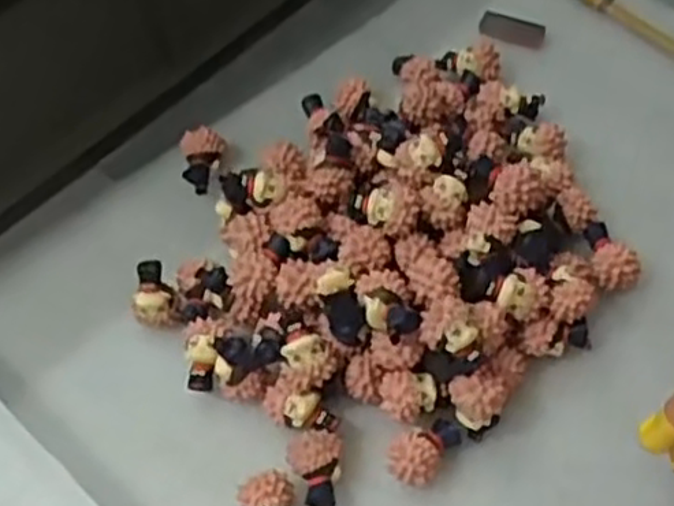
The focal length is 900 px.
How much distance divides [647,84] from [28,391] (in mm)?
322

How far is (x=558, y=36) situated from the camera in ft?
1.519

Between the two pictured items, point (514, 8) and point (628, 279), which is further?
point (514, 8)

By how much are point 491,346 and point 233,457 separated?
0.109 m

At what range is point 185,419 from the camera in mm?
364

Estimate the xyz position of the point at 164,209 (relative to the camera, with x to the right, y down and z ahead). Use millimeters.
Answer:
(-80, -20, 426)

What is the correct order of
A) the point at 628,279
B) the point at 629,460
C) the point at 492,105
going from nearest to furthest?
the point at 629,460
the point at 628,279
the point at 492,105

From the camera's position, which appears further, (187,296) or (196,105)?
(196,105)

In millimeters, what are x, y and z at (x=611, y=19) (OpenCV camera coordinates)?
(145, -123, 463)

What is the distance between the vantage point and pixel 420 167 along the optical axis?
0.368m

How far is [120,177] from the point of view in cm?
45.3

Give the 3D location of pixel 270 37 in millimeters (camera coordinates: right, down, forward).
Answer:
(-37, -119, 503)

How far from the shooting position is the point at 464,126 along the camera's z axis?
1.352ft

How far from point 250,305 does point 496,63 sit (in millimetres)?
176

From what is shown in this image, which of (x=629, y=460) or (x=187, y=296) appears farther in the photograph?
(x=187, y=296)

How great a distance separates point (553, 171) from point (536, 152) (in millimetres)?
15

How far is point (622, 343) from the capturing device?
365 millimetres

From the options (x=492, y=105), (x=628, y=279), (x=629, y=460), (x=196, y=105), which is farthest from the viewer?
(x=196, y=105)

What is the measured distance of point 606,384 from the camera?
1.156 feet

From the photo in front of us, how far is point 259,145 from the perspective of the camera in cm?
44.6

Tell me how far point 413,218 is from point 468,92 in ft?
0.341

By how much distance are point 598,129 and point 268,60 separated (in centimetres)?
17.9

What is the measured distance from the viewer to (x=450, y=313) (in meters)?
0.331
